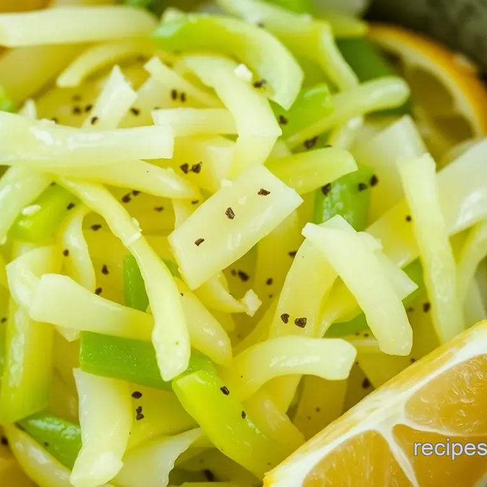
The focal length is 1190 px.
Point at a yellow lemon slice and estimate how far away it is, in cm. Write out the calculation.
Location: (440, 89)
Endpoints: (384, 24), (482, 135)
Apparent size = √((482 - 384)² + (135 - 24)²) = 148 px
True size ≈ 3.7 cm
Depth = focal length · true size / apparent size = 1190 · 3.7 / 148 = 29.8 cm
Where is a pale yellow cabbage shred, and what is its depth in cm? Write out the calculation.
Location: (151, 276)
Endpoints: (98, 185), (186, 366)
Apparent size = √((186 - 98)² + (366 - 185)²) = 201 px
True size ≈ 4.1 cm
Depth = focal length · true size / apparent size = 1190 · 4.1 / 201 = 24.3 cm
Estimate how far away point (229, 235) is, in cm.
24.6
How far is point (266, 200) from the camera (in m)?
0.246
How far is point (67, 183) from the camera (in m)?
0.257
